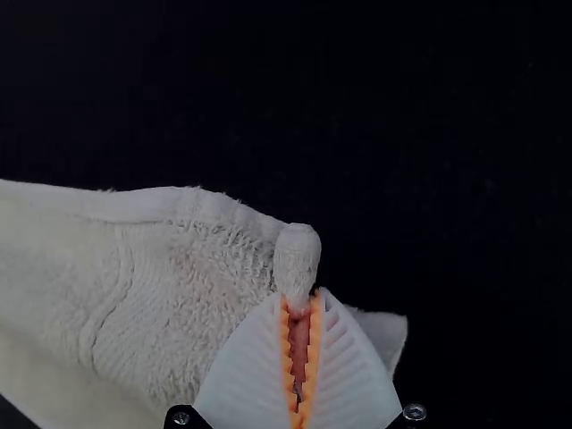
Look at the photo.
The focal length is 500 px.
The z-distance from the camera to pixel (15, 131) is 31 cm.
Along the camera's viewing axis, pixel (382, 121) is 22 cm out.
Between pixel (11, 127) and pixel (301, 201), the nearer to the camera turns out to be pixel (301, 201).
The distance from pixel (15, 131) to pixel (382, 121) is 27 cm.
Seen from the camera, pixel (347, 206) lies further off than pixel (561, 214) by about 4 cm.
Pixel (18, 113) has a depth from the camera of 32 cm.
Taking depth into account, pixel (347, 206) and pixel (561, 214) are 10 cm apart.
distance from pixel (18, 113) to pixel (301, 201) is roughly 25 cm
